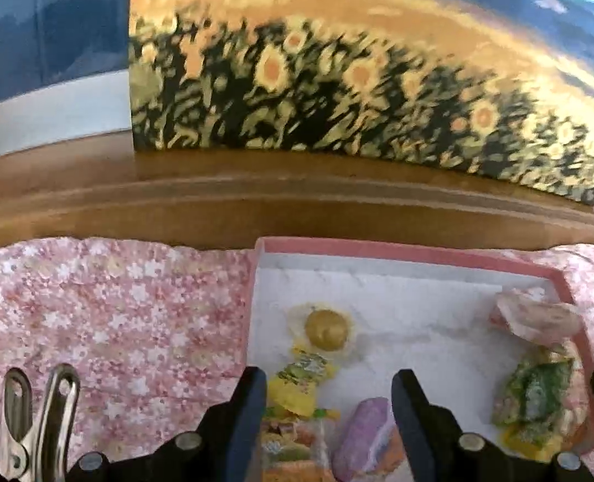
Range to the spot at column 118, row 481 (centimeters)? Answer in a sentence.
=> The estimated depth of the spot at column 118, row 481 from the camera is 5.9 centimeters.
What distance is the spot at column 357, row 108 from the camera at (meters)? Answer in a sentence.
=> The spot at column 357, row 108 sits 0.236 meters from the camera.
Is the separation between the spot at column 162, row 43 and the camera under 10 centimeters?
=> no
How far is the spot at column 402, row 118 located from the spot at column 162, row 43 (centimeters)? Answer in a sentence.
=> The direct distance between the spot at column 402, row 118 and the spot at column 162, row 43 works out to 18.4 centimeters.
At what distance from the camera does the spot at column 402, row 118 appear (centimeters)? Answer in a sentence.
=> The range from the camera to the spot at column 402, row 118 is 24.2 centimeters.
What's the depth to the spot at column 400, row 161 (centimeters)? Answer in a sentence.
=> Measured from the camera, the spot at column 400, row 161 is 26.7 centimeters away.
